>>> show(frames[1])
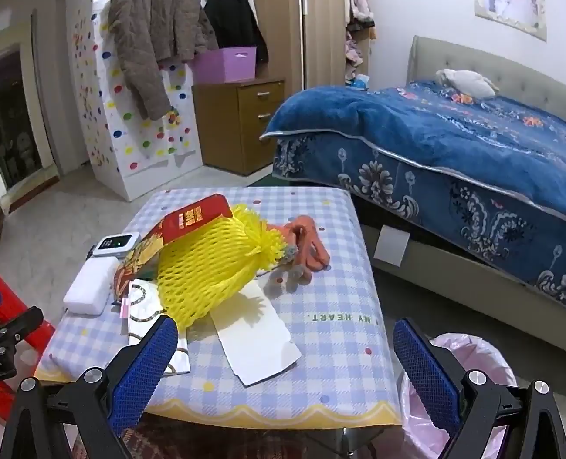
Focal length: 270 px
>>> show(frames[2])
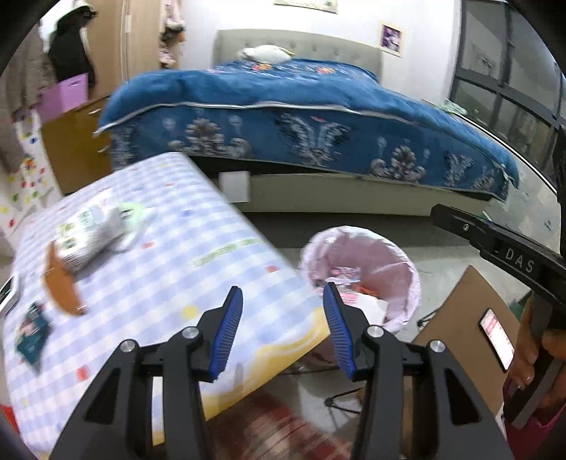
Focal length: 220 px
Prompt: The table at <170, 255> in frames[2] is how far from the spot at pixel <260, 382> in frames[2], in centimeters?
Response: 16.3 cm.

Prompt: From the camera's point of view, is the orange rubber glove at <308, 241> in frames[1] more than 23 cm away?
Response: Yes.

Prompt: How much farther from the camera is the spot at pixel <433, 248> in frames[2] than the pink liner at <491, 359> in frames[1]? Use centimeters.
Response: 51.6 cm.

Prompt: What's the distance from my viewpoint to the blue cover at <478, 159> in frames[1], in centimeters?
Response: 44.7 cm.

